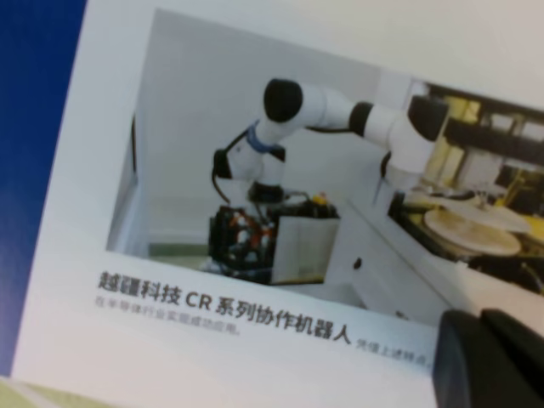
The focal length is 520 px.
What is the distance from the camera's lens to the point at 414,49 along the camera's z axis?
133 mm

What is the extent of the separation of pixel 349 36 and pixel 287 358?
84 mm

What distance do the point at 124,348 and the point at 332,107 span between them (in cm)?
8.3

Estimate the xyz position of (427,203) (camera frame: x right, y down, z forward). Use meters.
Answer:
(0.043, -0.004, 0.137)

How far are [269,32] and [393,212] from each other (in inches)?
2.24

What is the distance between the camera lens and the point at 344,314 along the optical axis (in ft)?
0.443

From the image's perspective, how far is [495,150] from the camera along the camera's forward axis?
0.441 ft

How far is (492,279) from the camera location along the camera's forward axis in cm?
13.5

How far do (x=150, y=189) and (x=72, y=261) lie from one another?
27mm

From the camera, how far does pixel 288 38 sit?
5.22 inches

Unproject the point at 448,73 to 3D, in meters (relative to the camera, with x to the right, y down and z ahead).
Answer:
(0.047, -0.037, 0.133)

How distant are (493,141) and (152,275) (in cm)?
9.5

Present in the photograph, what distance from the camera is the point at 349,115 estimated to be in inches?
5.34

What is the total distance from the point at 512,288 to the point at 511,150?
36 mm

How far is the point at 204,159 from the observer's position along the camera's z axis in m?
0.138

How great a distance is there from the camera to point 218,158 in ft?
0.453

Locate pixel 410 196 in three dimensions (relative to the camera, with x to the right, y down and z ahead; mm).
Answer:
(39, -6, 137)

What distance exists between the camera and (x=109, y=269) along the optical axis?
0.134 m
